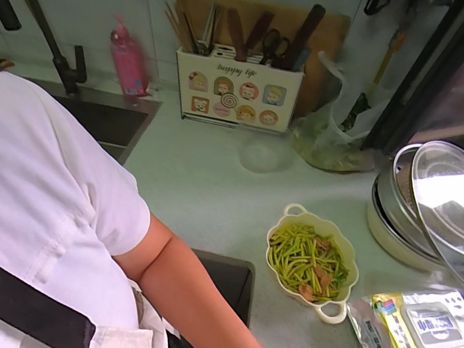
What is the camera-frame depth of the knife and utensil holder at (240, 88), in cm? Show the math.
Edges: (178, 76), (297, 98)
True span across the view ≈ 37.3 cm
Apparent span = √((297 − 178)² + (98 − 76)²) = 121 px
Focal length ≈ 260 px
Depth = focal length × true span / apparent span = 260 × 37.3 / 121 = 80.1 cm
